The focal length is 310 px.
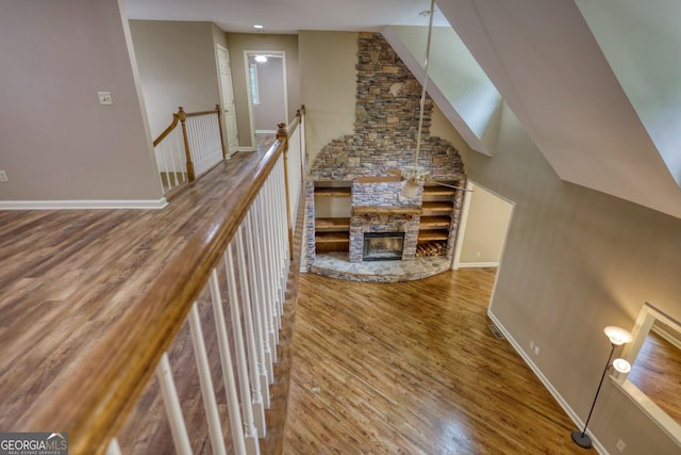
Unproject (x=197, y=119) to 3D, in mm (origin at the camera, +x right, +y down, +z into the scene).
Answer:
(-2346, -1761, 5113)

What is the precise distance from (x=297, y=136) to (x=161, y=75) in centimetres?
376

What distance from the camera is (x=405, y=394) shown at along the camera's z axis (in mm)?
4047

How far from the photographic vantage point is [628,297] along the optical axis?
10.5ft

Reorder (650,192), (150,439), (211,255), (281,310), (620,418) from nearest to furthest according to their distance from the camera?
(211,255), (150,439), (281,310), (650,192), (620,418)

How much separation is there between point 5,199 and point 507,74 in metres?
5.54

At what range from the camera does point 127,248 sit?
2.80 metres

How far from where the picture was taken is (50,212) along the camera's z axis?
140 inches

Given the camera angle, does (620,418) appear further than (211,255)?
Yes

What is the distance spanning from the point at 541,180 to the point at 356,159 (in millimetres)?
3263

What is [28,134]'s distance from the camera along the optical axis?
335 cm

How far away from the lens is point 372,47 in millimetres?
5574

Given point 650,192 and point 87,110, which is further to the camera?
point 87,110

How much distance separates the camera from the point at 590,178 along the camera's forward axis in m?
3.39

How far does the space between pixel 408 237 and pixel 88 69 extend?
19.8 feet

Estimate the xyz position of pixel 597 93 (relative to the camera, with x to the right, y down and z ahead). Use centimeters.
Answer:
(175, -91, 212)

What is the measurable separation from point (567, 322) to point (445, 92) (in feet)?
11.9

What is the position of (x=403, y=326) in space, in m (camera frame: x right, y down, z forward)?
(1.09, 1.70, 5.35)

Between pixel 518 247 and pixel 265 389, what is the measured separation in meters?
4.92

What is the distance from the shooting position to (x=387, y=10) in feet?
12.6

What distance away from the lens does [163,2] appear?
4.17 meters

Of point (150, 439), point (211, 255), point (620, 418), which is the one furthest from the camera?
point (620, 418)

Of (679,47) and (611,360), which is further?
(611,360)
